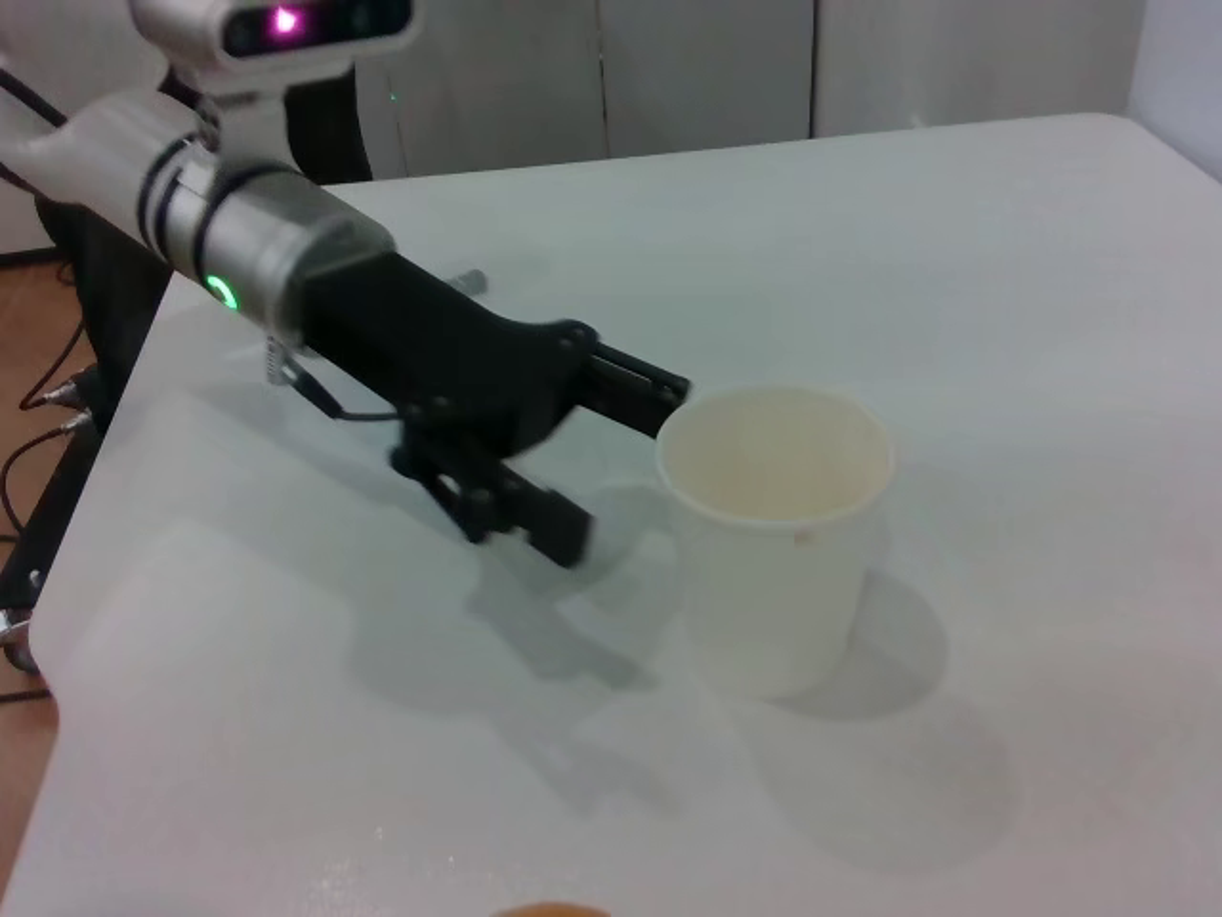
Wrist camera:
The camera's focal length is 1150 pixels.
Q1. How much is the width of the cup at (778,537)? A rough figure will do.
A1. Around 6 cm.

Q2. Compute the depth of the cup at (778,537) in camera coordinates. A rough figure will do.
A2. Around 33 cm.

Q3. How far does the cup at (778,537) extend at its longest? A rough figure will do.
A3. Around 11 cm.

